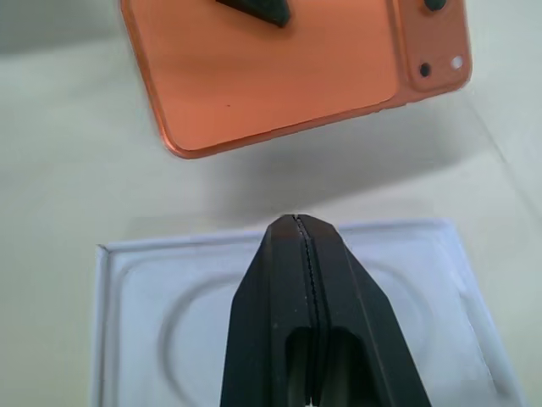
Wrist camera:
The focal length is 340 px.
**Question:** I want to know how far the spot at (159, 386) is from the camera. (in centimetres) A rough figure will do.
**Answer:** Roughly 14 cm from the viewpoint.

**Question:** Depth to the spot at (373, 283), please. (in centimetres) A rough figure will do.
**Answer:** Around 7 cm.

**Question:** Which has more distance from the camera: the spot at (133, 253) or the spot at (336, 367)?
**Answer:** The farther one is the spot at (133, 253).

